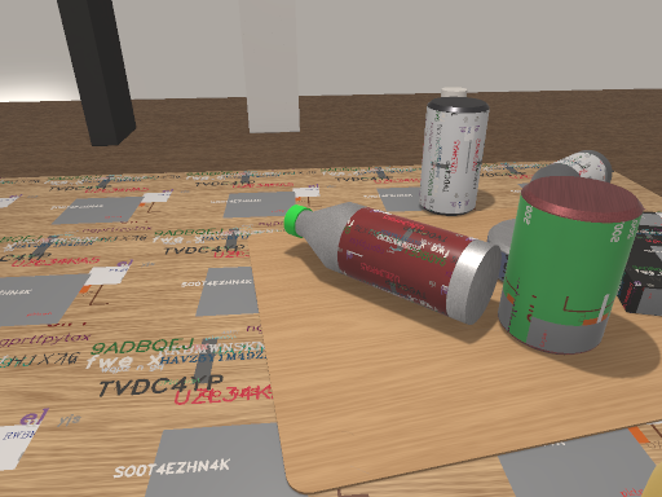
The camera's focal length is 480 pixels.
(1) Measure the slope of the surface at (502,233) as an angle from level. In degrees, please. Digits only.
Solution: 2
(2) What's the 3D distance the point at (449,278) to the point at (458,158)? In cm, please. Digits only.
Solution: 21.4
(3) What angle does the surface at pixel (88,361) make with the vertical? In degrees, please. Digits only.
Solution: 90
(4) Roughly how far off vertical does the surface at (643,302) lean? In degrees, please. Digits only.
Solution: 0
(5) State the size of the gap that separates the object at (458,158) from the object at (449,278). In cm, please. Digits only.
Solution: 12.7
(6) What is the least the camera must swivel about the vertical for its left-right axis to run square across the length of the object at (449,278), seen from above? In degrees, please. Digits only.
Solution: 51
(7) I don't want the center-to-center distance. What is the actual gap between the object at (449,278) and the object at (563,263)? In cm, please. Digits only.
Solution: 0.8
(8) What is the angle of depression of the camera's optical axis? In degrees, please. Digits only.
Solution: 28
